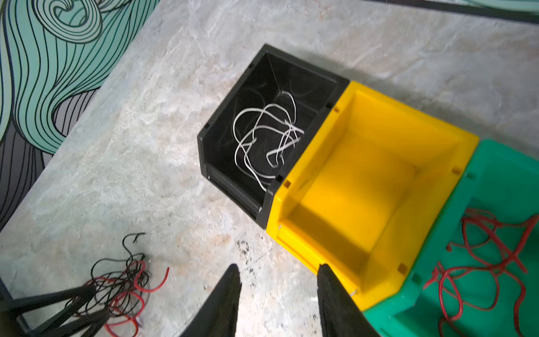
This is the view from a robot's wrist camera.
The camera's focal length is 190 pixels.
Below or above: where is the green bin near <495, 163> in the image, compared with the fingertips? Above.
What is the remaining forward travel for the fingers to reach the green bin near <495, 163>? 7.6 centimeters.
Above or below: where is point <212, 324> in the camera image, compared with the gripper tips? Below.
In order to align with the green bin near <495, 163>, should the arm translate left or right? Right.
